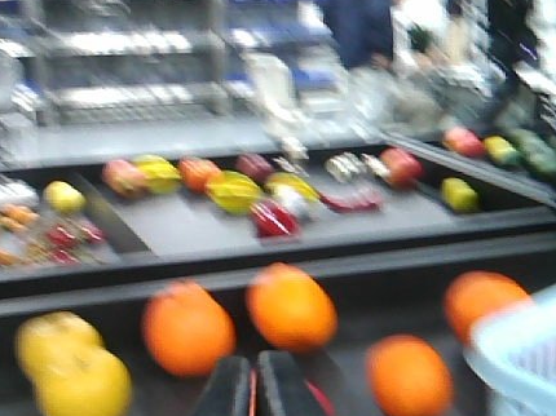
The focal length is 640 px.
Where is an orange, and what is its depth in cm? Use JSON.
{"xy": [410, 377], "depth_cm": 59.1}
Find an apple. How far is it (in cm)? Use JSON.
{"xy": [82, 397], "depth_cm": 57.5}
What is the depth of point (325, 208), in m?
1.320
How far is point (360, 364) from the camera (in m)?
0.733
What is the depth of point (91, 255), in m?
1.094
